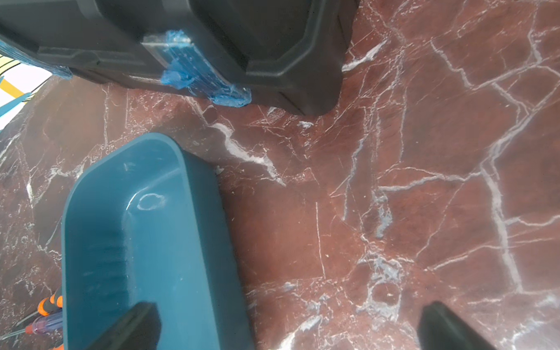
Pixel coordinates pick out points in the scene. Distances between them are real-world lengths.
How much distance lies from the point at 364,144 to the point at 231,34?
14.9 cm

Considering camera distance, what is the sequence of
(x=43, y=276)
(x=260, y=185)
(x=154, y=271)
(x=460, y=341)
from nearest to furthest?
(x=460, y=341) < (x=260, y=185) < (x=154, y=271) < (x=43, y=276)

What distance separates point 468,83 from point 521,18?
0.06m

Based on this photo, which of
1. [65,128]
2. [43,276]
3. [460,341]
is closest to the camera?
[460,341]

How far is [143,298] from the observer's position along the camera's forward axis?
314 millimetres

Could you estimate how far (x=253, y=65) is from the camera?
0.537 feet

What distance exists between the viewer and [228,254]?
263mm

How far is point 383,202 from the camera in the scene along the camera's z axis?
231 mm

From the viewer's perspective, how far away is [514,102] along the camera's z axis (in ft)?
0.66

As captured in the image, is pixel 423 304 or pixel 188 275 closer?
pixel 423 304

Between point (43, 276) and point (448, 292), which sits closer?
point (448, 292)

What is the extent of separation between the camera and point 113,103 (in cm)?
40.0

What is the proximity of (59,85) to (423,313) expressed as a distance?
590mm

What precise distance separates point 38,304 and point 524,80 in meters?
0.60

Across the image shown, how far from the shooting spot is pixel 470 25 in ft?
0.73

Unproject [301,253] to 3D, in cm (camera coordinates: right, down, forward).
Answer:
(1.9, 6.5, 25.5)

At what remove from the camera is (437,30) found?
0.23 metres

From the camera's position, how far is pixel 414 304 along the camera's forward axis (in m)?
0.21

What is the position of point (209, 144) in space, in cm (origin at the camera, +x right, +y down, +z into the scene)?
(-8.0, -3.3, 31.6)

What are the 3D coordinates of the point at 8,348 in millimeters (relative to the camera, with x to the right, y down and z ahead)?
(-377, 223, 409)

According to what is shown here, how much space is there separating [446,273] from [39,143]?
0.59 meters

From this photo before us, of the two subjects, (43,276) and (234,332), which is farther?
(43,276)

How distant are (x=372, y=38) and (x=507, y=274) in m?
0.21
